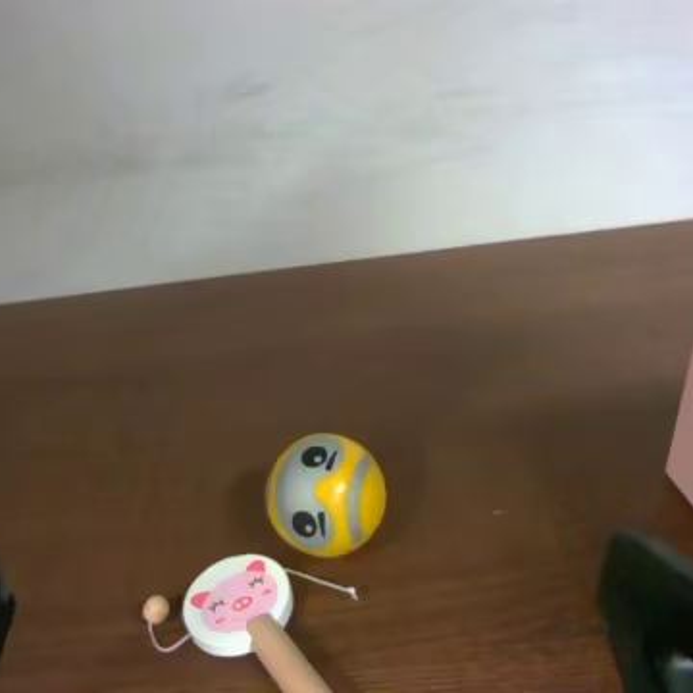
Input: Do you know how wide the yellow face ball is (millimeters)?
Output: 55 mm
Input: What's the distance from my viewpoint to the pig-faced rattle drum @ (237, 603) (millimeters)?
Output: 281 mm
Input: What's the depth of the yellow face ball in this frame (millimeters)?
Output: 282 mm
